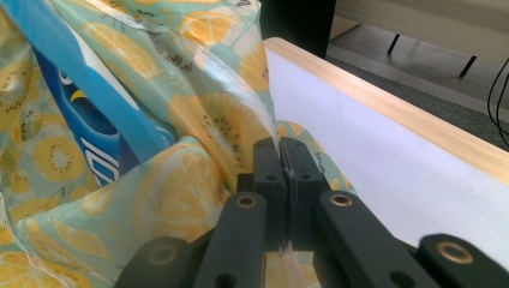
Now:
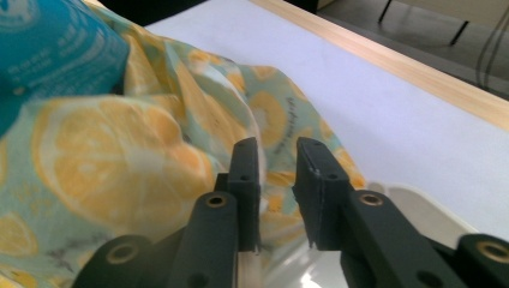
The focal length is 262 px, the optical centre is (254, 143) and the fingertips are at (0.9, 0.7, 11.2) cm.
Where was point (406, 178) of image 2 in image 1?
[417, 231]
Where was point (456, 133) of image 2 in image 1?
[464, 189]
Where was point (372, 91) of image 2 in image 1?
[383, 143]
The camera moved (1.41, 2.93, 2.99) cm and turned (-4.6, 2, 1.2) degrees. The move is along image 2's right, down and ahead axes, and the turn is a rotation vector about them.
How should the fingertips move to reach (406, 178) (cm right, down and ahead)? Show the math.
Same point in image 1: (417, 231)
Lens distortion: small
With the camera's turn undone = (417, 231) rotated by (4.6, -2, -1.2) degrees = (403, 203)
Parallax in y = 203 - 178 = 25 px
Pixels from centre = 203 - 143 = 60 px
Depth = (focal length * move down - pixels from centre * move ahead) / parallax = (262 * 2.93 - 60 * 2.99) / 25 = (767.66 - 179.4) / 25 = 588.26 / 25 = 23.5 cm
Right of the camera = (x - centre x) * depth / focal length = (406 - 254) * 23.5 / 262 = 13.6 cm
Down from the camera = (y - centre y) * depth / focal length = (178 - 143) * 23.5 / 262 = 3.1 cm
From the fingertips = (right, down, depth) - fingertips = (13.6, 3.1, 23.5) - (0.9, 0.7, 11.2) = (12.7, 2.4, 12.3) cm
Would the fingertips close on that exact spot? no
